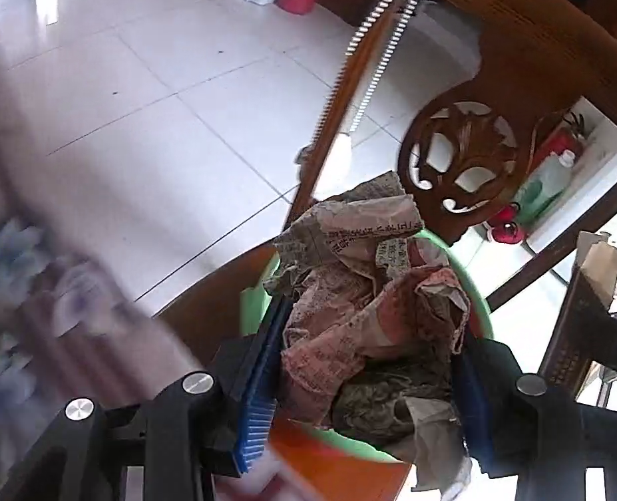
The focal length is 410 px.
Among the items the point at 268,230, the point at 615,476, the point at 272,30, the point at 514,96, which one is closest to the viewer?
the point at 615,476

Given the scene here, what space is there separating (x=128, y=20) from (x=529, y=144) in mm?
1857

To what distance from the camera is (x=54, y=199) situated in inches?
10.32

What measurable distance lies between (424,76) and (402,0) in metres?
1.694

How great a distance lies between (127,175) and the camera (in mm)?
1157

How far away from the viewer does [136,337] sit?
233 millimetres

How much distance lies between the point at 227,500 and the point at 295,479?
5.0 cm

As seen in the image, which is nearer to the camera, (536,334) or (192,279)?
(192,279)

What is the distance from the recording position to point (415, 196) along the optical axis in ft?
1.786

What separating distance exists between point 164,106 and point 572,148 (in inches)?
61.58

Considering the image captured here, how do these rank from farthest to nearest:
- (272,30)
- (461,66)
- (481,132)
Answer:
(461,66) > (272,30) > (481,132)

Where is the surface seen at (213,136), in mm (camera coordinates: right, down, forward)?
(-329, -380, 1332)

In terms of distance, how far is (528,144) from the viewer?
1.395ft

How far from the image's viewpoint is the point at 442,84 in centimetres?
192.1

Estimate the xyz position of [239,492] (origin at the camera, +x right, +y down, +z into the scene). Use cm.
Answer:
(-4.2, 13.4, 19.7)

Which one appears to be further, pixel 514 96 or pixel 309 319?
pixel 514 96

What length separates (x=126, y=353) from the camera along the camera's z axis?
0.730 ft

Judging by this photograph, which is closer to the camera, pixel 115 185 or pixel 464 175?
pixel 464 175

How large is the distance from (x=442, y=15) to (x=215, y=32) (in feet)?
5.732

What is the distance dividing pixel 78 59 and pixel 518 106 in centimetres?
165.2

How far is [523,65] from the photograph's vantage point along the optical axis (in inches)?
14.87

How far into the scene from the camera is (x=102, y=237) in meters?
1.036

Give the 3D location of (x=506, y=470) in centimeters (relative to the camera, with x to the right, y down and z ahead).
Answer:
(3.5, 4.3, 6.3)
